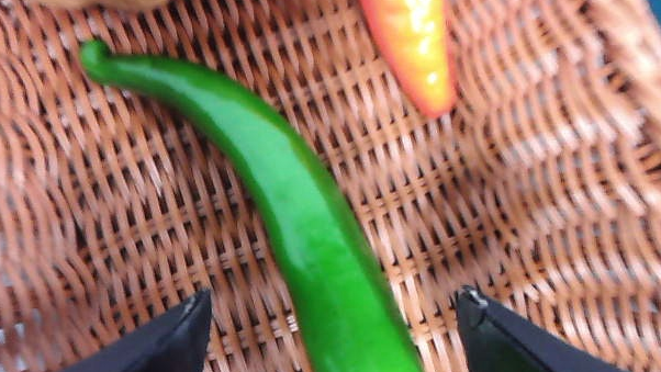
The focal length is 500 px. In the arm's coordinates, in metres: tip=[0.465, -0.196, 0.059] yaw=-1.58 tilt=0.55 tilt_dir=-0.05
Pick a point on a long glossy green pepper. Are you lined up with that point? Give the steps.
Long glossy green pepper: at (318, 258)
Where the gripper would land: (336, 304)
Offset right in the image ~ -0.005 m
Offset up in the image ~ 0.013 m
Image right, in the arm's axes = (cos(yaw), sin(yaw)) = (cos(-1.58), sin(-1.58)) = (-0.009, -1.000)
Image up, in the arm's axes = (-sin(yaw), cos(yaw)) = (1.000, -0.009)
Move = offset right * image right + offset up * image up = -0.005 * (-0.009, -1.000) + 0.013 * (1.000, -0.009) = (0.013, 0.005) m
Target = tip + move = (0.465, -0.196) + (0.013, 0.005) = (0.478, -0.191) m
Length of the move = sqrt(0.013**2 + 0.005**2) = 0.014 m
Lined up (within 0.02 m)? 0.014 < 0.02, so yes
